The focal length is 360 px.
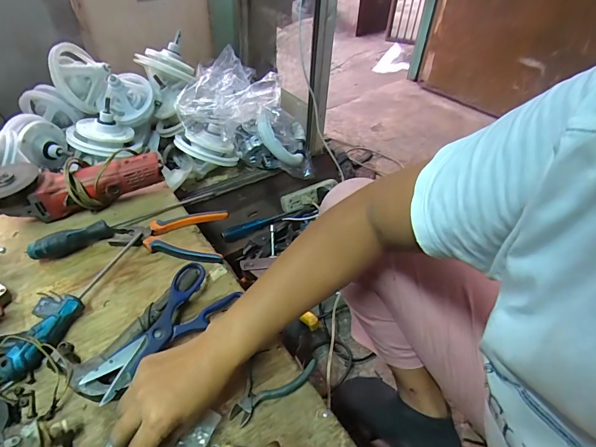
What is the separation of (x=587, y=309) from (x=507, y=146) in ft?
0.350

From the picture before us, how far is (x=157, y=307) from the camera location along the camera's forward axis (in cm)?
45.5

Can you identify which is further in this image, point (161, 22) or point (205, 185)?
point (161, 22)

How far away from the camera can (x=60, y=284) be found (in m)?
0.494

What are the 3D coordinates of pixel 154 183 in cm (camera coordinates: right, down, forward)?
(-26.3, -7.2, 63.5)

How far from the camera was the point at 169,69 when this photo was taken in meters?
0.851

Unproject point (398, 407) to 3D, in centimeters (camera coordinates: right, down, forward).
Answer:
(17.8, 33.0, 65.6)

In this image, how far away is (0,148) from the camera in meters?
0.638

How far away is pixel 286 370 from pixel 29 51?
108.6cm

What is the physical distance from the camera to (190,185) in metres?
0.927

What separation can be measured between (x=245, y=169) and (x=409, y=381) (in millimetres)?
657

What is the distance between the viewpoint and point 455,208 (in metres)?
0.282

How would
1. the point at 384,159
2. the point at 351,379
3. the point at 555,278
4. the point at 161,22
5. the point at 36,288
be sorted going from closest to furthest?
the point at 555,278, the point at 36,288, the point at 351,379, the point at 161,22, the point at 384,159

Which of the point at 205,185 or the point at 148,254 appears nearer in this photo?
the point at 148,254

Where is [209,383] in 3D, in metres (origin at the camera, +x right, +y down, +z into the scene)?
(-0.085, 0.153, 0.335)

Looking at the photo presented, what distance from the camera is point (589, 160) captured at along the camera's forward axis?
200mm

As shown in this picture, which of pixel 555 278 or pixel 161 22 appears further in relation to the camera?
pixel 161 22

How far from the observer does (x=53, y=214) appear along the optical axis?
57.4 cm

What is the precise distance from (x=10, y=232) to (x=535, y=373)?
70.8 centimetres

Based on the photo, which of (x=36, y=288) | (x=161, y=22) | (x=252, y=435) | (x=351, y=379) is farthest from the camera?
(x=161, y=22)

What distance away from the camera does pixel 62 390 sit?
1.266ft

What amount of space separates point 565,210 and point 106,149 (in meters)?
0.840

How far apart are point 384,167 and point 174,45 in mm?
842
